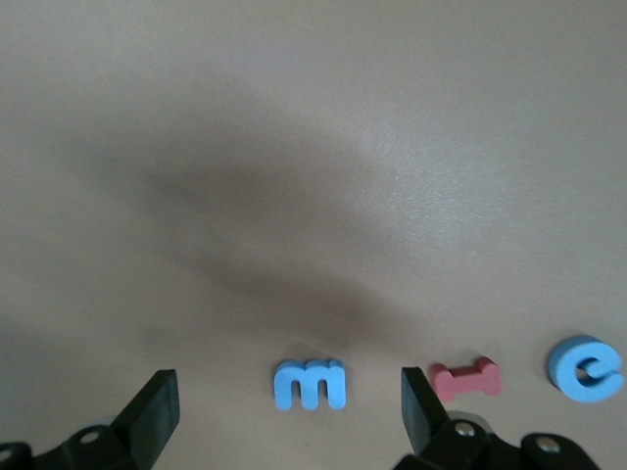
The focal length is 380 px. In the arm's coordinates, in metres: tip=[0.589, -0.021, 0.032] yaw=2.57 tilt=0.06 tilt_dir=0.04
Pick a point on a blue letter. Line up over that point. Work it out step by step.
Blue letter: pixel (308, 374)
Where the gripper would land: (297, 342)
Offset right in the picture ≈ 0.006 m
Offset up in the picture ≈ -0.013 m
Picture right, in the arm's axes = (cos(yaw), sin(yaw)) = (cos(2.57), sin(2.57)) = (-0.841, 0.541)
Picture up, in the arm's axes = (-sin(yaw), cos(yaw)) = (-0.541, -0.841)
Move = offset right · picture right + offset up · picture up = 0.006 · (-0.841, 0.541) + (-0.013) · (-0.541, -0.841) = (0.002, 0.014) m
New position = tip + move = (0.589, -0.021) + (0.002, 0.014) = (0.591, -0.007) m
Length of the move = √(0.002² + 0.014²) = 0.014 m
Already lined up (within 0.02 m)? 0.014 < 0.02, so yes
